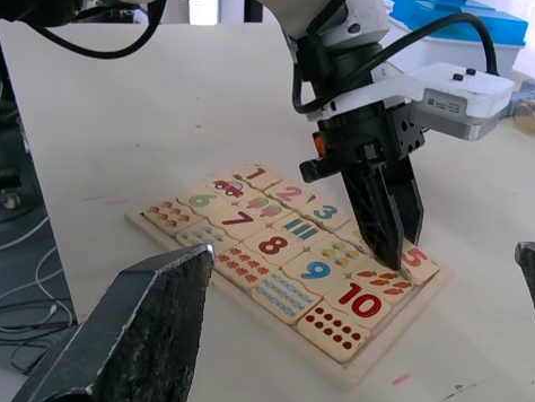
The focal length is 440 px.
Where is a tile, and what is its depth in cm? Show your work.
Pixel: (326, 325)
Opposite edges: (308, 313), (357, 349)
Size in the image = √((357 − 308)² + (349 − 313)²) = 61 px
Physical size ≈ 3.5 cm
Depth = focal length × physical size / size in the image = 440 × 3.5 / 61 = 25.2 cm
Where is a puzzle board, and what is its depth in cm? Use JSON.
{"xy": [296, 272], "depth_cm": 28.4}
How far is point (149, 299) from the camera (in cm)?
7.0
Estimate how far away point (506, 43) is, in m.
0.636
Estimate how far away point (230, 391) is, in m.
0.215
